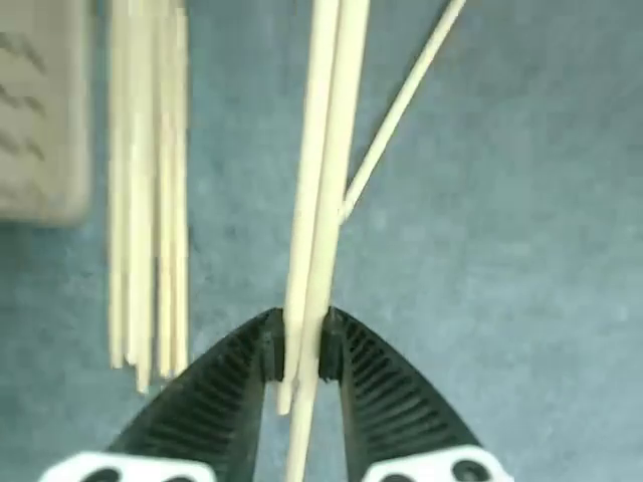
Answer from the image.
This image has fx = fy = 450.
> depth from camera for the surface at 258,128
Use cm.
20.3 centimetres
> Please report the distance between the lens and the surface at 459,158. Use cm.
21.1 centimetres
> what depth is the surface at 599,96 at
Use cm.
21.1 centimetres
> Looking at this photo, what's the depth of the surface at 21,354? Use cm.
20.8 centimetres
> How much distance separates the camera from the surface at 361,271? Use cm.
21.4 centimetres
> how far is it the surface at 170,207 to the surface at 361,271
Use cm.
9.2 centimetres
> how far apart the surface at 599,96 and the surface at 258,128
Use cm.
15.8 centimetres
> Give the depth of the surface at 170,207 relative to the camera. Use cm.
20.4 centimetres
